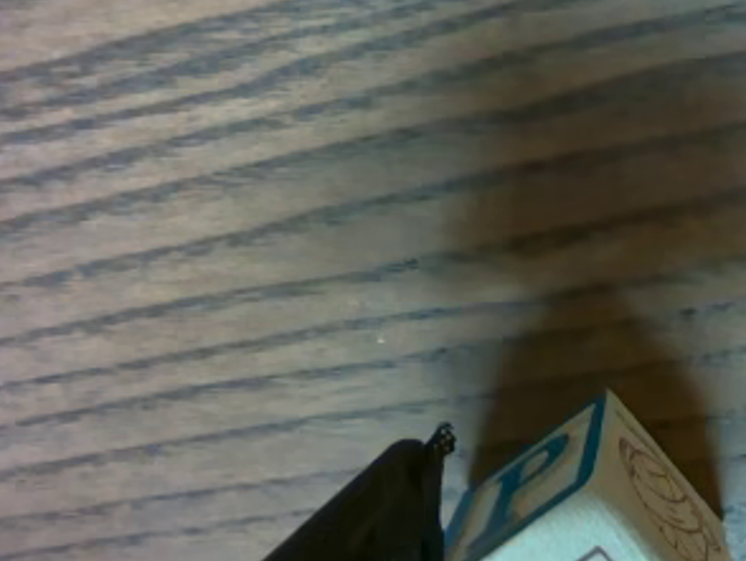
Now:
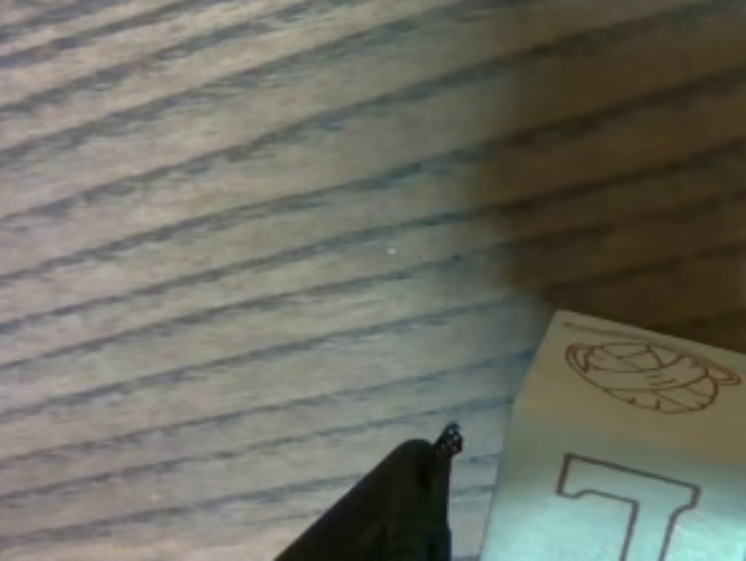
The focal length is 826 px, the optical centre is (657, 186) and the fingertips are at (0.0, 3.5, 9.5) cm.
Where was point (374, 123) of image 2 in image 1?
[375, 219]
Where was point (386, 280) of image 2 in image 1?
[372, 368]
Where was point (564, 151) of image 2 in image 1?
[555, 257]
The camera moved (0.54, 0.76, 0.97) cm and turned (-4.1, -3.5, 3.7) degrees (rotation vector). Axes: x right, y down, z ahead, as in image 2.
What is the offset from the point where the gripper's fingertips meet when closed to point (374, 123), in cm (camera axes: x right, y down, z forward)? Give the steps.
In image 1: (375, 219)
Lens distortion: small
Corrected for the turn = (375, 219) rotated by (4.1, 3.5, -3.7) degrees = (431, 176)
Disparity in x = 431 - 374 = 57 px
Pixels from centre = 431 - 657 = -226 px
Depth = (focal length * move right - pixels from centre * move ahead) / disparity = (826 * 0.54 - (-226) * 0.97) / 57 = (446.04 - (-219.22)) / 57 = 665.26 / 57 = 11.7 cm
Right of the camera = (x - centre x) * depth / focal length = (374 - 657) * 11.7 / 826 = -4.0 cm
Down from the camera = (y - centre y) * depth / focal length = (123 - 186) * 11.7 / 826 = -0.9 cm
Offset = (right, down, depth) - fingertips = (-4.0, -0.9, 11.7) - (0.0, 3.5, 9.5) = (-4.0, -4.4, 2.2) cm
Between the fingers? no
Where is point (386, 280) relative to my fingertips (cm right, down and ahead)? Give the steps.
In image 1: (372, 368)
Lens distortion: small
Corrected for the turn = (372, 368) rotated by (4.1, 3.5, -3.7) degrees = (441, 320)
Disparity in x = 441 - 386 = 55 px
Pixels from centre = 441 - 657 = -216 px
Depth = (focal length * move right - pixels from centre * move ahead) / disparity = (826 * 0.54 - (-216) * 0.97) / 55 = (446.04 - (-209.52)) / 55 = 655.56 / 55 = 11.9 cm
Right of the camera = (x - centre x) * depth / focal length = (386 - 657) * 11.9 / 826 = -3.9 cm
Down from the camera = (y - centre y) * depth / focal length = (280 - 186) * 11.9 / 826 = 1.4 cm
Offset = (right, down, depth) - fingertips = (-3.9, 1.4, 11.9) - (0.0, 3.5, 9.5) = (-3.9, -2.1, 2.4) cm
Between the fingers? no
